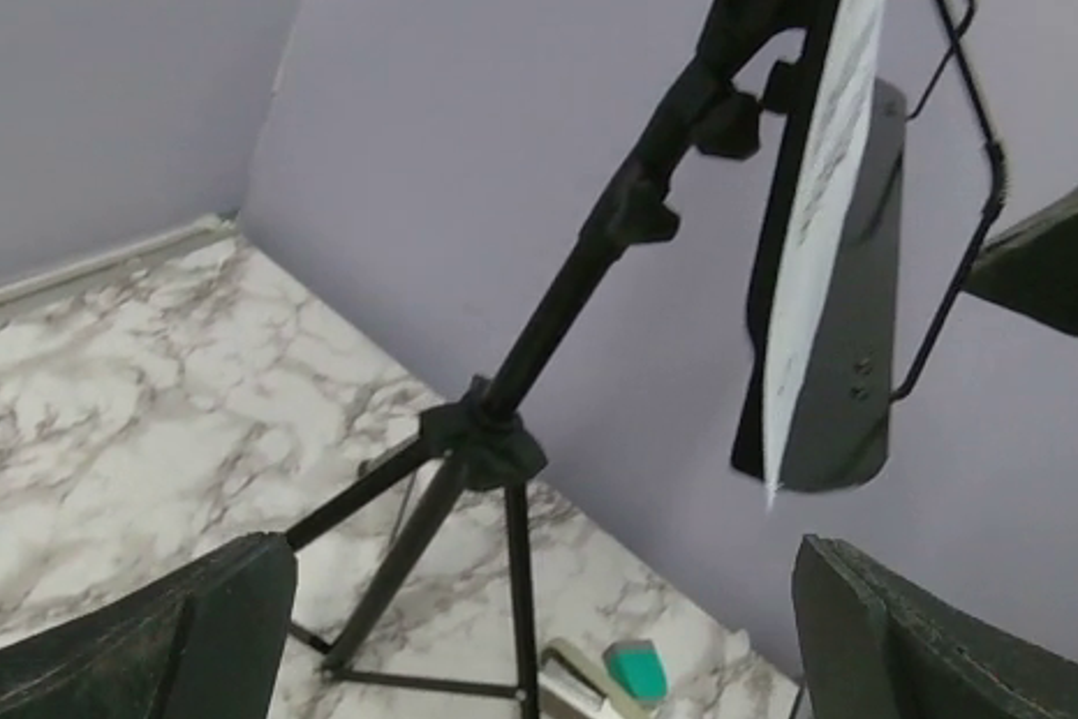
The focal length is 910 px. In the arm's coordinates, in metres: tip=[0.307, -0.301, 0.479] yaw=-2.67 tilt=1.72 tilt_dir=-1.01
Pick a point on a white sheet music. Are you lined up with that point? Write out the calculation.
White sheet music: pixel (843, 107)
Going straight down, the gripper lands: below the picture
Offset right in the picture ≈ 0.031 m
Offset up in the picture ≈ 0.083 m
Picture right, in the arm's axes = (cos(yaw), sin(yaw)) = (cos(-2.67), sin(-2.67)) = (-0.891, -0.454)
Picture up, in the arm's axes = (-sin(yaw), cos(yaw)) = (0.454, -0.891)
Move = offset right × picture right + offset up × picture up = 0.031 × (-0.891, -0.454) + 0.083 × (0.454, -0.891) = (0.010, -0.088) m
Target = tip + move = (0.307, -0.301) + (0.010, -0.088) = (0.317, -0.389) m
Distance to move = √(0.010² + (-0.088)²) = 0.089 m
Lined up (within 0.02 m)? 0.089 ≥ 0.02, so no
